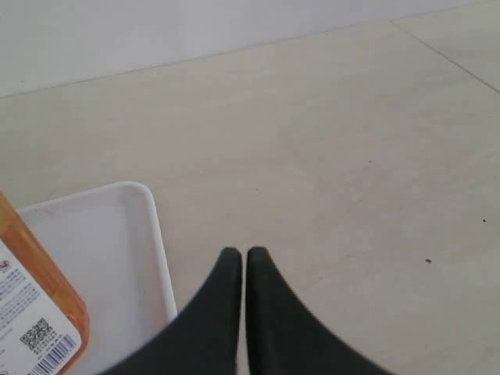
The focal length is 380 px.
The bottle at x=44, y=316 sits 6.1 inches from the gripper's fingertips.
